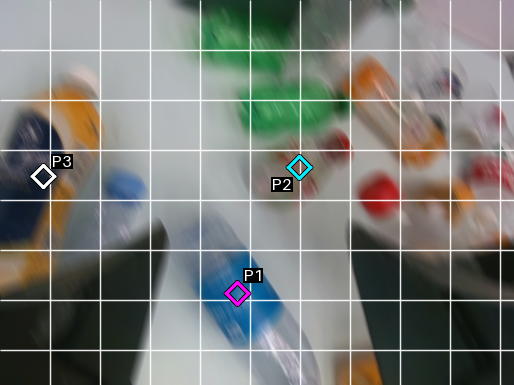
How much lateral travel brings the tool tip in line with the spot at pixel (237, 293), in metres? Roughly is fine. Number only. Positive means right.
-0.02
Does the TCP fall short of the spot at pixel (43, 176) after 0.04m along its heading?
yes
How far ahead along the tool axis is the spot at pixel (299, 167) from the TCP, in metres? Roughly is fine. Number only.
0.17
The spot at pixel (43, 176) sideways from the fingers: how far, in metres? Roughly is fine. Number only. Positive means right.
-0.16
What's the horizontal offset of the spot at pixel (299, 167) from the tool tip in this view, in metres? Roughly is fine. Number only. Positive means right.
0.05
